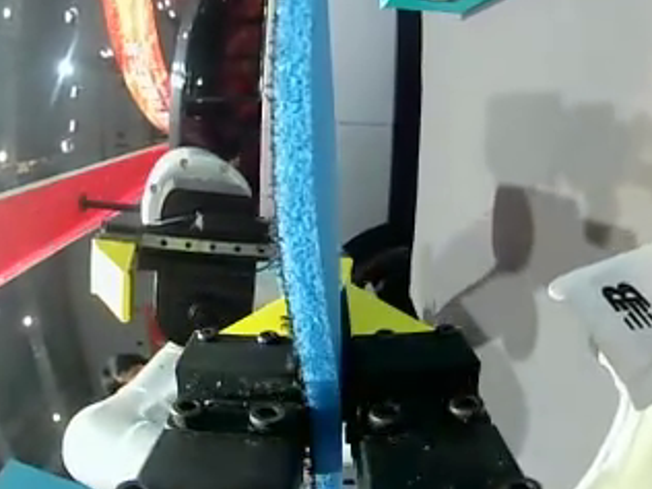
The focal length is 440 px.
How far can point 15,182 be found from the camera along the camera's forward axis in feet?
15.035

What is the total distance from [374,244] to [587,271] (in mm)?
2596

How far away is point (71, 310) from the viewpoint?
5665mm

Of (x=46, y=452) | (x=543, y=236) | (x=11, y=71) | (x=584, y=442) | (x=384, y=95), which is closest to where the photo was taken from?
(x=584, y=442)

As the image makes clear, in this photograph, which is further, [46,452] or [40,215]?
[46,452]

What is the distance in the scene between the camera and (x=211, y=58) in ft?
7.968

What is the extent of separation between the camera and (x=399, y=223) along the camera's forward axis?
2704 millimetres

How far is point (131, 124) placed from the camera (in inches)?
214.25

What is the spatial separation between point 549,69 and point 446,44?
373mm

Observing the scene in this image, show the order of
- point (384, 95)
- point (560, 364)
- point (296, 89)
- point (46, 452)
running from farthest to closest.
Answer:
point (46, 452) → point (384, 95) → point (560, 364) → point (296, 89)

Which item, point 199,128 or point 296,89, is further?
point 199,128

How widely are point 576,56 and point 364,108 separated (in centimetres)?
225.2

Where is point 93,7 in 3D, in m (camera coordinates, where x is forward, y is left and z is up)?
(4.905, 3.369, 3.153)

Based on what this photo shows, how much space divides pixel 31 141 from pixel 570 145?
6.046m

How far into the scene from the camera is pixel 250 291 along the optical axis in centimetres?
27.1

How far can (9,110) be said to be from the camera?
427.7 centimetres

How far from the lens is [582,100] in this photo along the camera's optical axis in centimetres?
34.3

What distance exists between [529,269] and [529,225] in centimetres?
5.1

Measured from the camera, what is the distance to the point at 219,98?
2.536 m

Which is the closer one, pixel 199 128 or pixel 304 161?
pixel 304 161

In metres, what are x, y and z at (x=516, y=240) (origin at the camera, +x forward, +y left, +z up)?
(0.504, -0.232, -0.004)

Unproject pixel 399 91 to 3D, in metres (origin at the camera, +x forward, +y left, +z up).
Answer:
(2.492, -0.445, 0.908)

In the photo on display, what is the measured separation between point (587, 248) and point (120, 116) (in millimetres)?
6127
